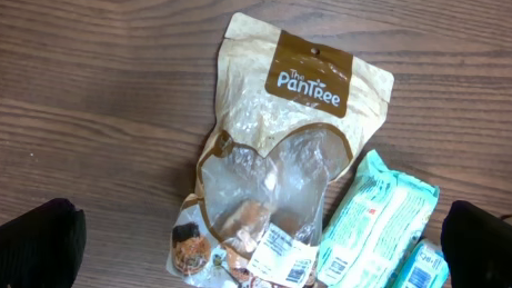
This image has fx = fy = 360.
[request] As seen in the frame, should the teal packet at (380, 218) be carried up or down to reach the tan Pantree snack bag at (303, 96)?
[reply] Up.
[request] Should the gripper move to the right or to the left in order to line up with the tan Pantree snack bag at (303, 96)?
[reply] Right.
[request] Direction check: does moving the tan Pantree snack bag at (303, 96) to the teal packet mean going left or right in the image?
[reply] Right.
